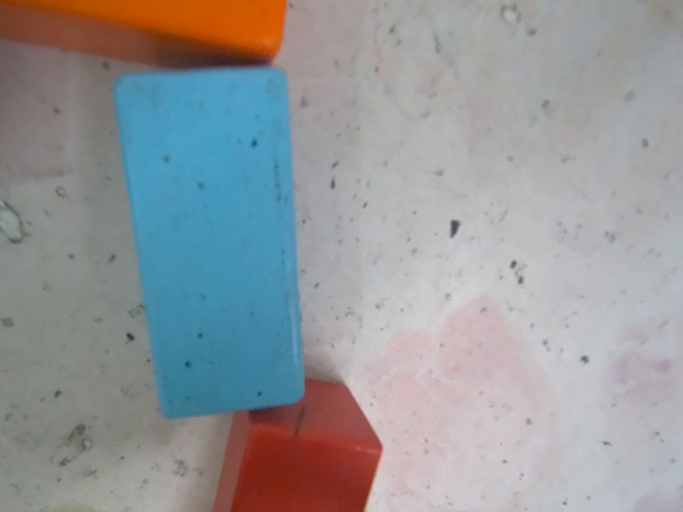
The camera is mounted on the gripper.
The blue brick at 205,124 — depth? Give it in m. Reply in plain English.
The camera is separated from the blue brick at 205,124 by 0.074 m.
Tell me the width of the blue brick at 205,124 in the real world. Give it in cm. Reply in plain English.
The real-world width of the blue brick at 205,124 is close to 2.8 cm.
